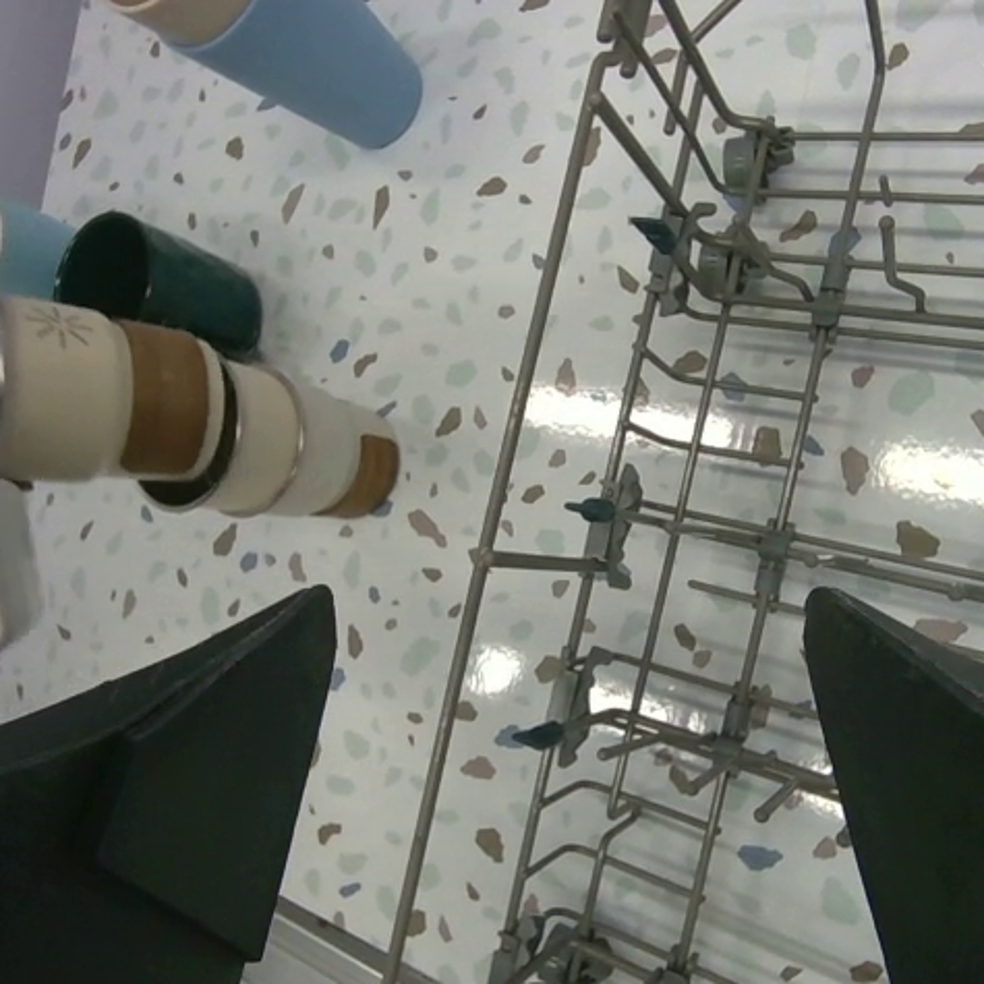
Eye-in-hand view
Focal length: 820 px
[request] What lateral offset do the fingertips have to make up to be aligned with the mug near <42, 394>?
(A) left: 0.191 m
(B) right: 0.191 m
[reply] A
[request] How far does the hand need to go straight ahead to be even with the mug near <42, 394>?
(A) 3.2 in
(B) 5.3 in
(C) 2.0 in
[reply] B
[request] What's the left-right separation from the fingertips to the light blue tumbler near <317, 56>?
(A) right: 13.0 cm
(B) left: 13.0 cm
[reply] B
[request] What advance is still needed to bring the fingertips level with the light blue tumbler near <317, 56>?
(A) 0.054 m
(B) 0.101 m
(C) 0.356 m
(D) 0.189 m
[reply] C
